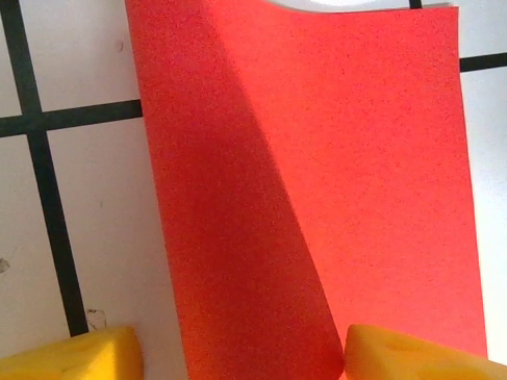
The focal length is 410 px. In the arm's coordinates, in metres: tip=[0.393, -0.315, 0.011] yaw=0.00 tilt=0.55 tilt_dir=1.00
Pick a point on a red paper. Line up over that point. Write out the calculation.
Red paper: pixel (306, 131)
Going straight down, the gripper lands at: (237, 343)
Error right in the image ≈ 0.019 m
Error up in the image ≈ 0.049 m
Image right, in the arm's axes = (cos(yaw), sin(yaw)) = (cos(0.00), sin(0.00)) = (1.000, 0.000)
Image up, in the arm's axes = (-sin(yaw), cos(yaw)) = (0.000, 1.000)
Move = error right × image right + error up × image up = 0.019 × (1.000, 0.000) + 0.049 × (0.000, 1.000) = (0.019, 0.049) m
New position = tip + move = (0.393, -0.315) + (0.019, 0.049) = (0.412, -0.266) m
Distance to move = √(0.019² + 0.049²) = 0.053 m
Lined up already (within 0.02 m)? 0.053 ≥ 0.02, so no
